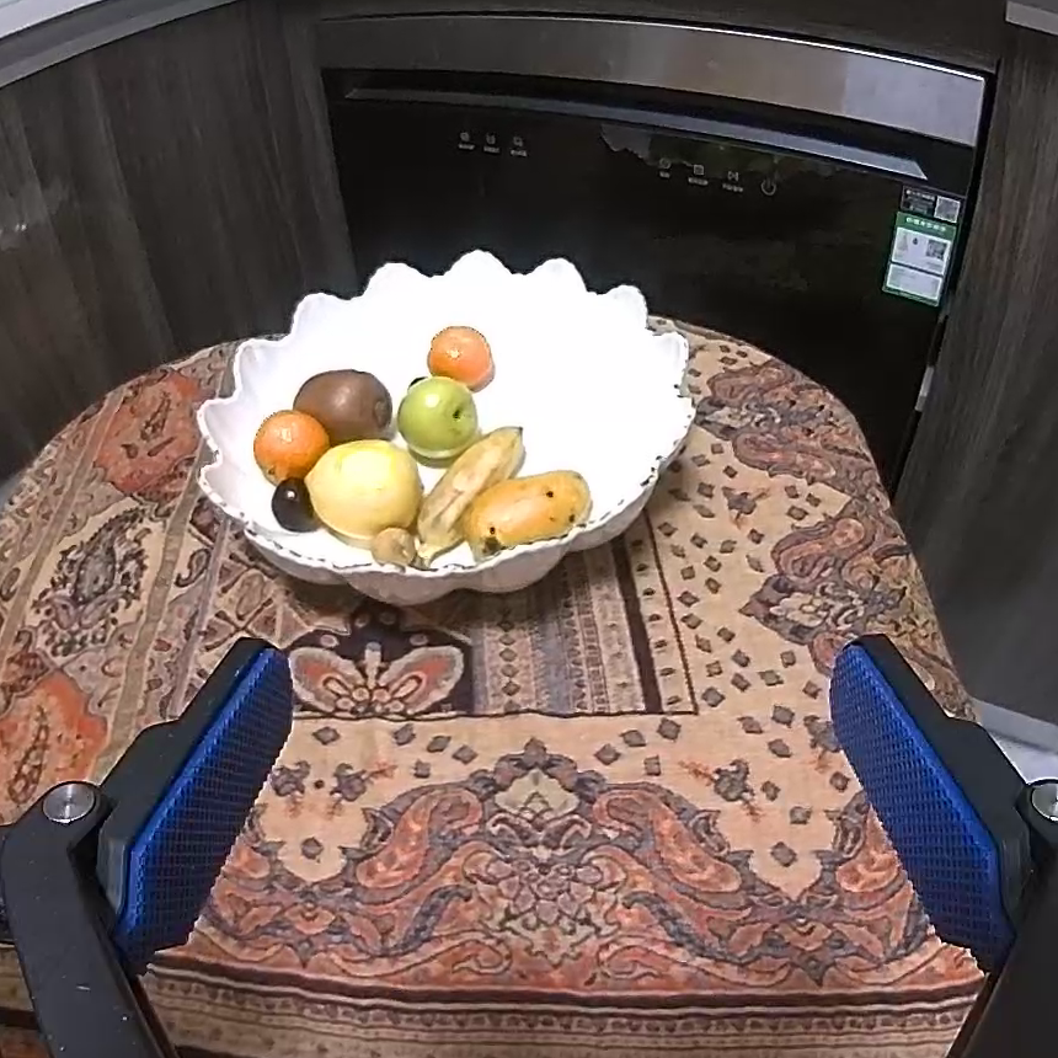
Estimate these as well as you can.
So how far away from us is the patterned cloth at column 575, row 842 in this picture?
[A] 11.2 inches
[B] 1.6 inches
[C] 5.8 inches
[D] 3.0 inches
A

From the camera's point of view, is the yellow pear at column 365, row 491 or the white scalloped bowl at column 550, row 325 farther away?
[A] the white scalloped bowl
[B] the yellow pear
A

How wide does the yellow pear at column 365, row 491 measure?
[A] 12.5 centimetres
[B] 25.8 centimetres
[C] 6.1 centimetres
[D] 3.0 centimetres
C

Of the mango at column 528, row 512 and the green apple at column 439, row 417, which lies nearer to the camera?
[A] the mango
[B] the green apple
A

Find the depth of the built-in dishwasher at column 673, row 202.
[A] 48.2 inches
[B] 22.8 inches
B

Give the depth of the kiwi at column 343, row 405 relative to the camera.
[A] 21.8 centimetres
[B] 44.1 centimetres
B

